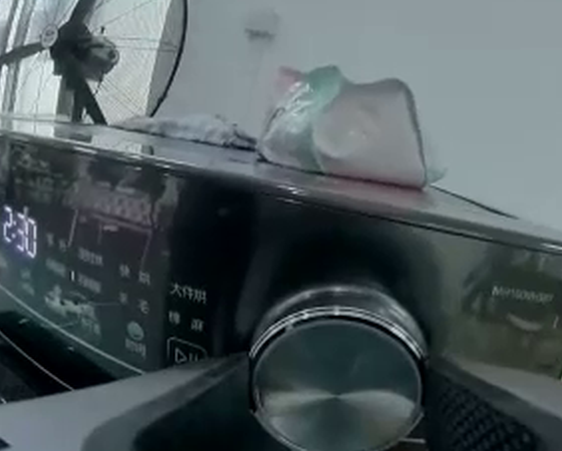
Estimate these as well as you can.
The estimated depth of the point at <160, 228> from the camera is 10.8 centimeters.
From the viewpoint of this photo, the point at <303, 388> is 8.5 centimeters away.
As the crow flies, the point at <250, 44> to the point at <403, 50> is 50.4 centimeters.
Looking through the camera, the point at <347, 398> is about 8.3 centimeters away.
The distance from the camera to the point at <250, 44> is 93.1 centimeters.
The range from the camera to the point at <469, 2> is 67.8 centimeters.
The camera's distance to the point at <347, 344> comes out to 8.0 centimeters.
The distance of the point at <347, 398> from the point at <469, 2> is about 109.5 centimeters.
